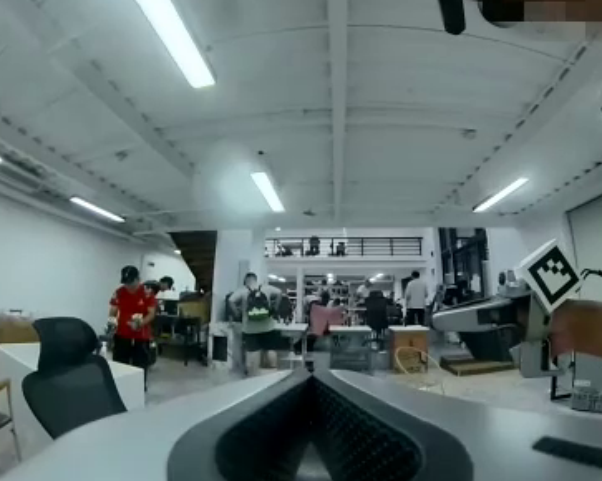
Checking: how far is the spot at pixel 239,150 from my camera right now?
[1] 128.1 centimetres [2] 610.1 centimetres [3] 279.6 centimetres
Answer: 3
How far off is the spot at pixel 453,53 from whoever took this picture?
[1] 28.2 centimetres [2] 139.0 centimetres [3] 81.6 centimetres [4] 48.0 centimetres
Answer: 2
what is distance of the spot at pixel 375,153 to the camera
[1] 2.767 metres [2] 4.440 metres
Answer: 1
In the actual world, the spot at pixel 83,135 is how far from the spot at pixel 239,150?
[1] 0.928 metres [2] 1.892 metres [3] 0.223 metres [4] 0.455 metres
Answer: 2
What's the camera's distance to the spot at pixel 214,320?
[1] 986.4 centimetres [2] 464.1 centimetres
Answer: 2
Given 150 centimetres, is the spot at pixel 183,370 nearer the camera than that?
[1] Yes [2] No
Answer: 2
